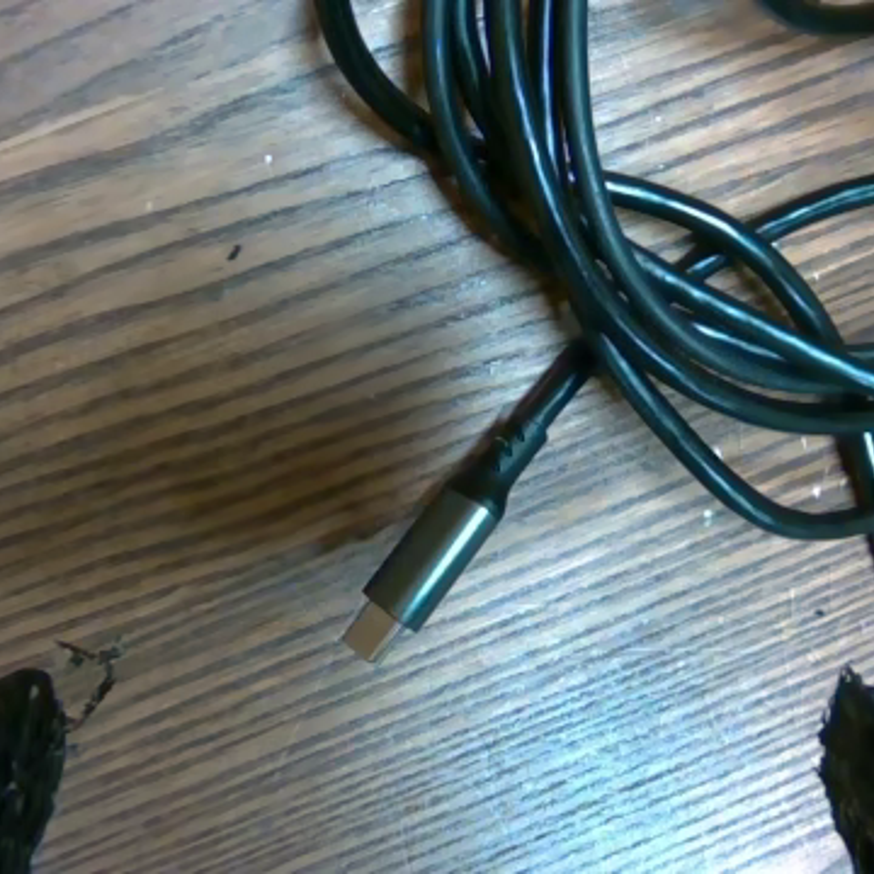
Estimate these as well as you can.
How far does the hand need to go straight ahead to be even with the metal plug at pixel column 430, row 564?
Roughly 2.4 cm
